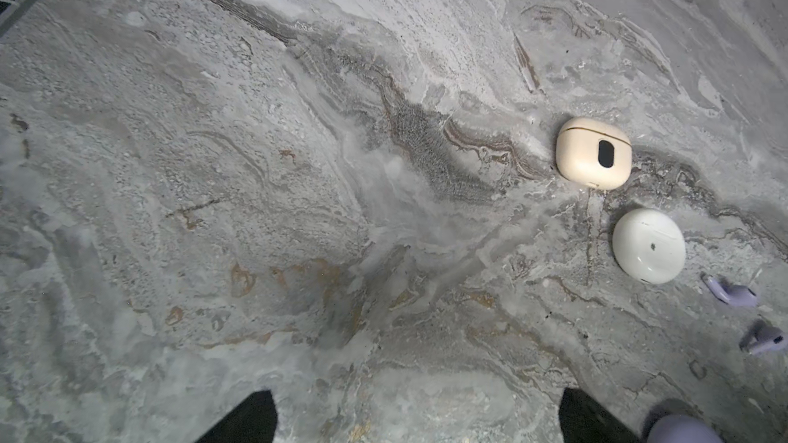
Input: If the arm reached for the image centre instead of the white round case at (648, 245), which way would it be off from the white round case at (648, 245), right or left?
Output: left
Input: With the gripper at the image centre, which of its sides is less likely to bump the cream case at (594, 153), left or right?
Output: left
